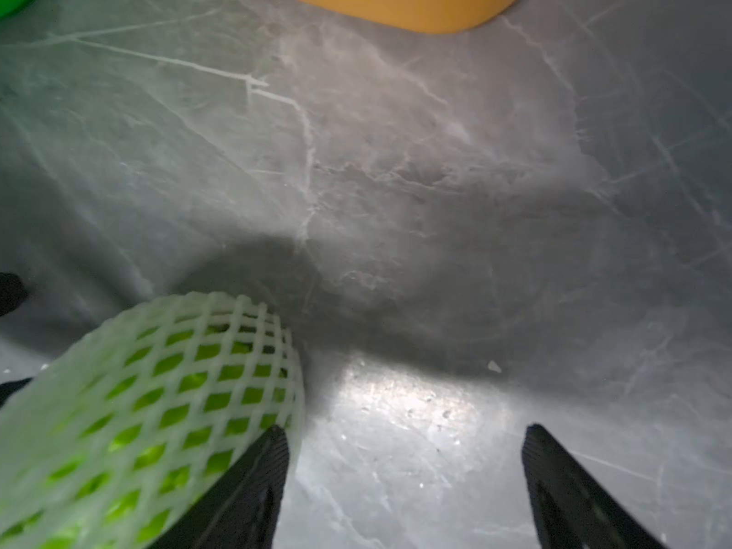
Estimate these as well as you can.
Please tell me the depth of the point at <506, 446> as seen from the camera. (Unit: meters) 0.129 meters
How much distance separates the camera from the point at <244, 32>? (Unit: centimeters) 12.8 centimeters
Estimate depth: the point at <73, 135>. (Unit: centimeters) 14.9 centimeters
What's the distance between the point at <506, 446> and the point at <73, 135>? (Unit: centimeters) 23.0 centimeters
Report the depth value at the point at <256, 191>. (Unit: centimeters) 13.6 centimeters
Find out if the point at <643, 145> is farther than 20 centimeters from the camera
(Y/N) N
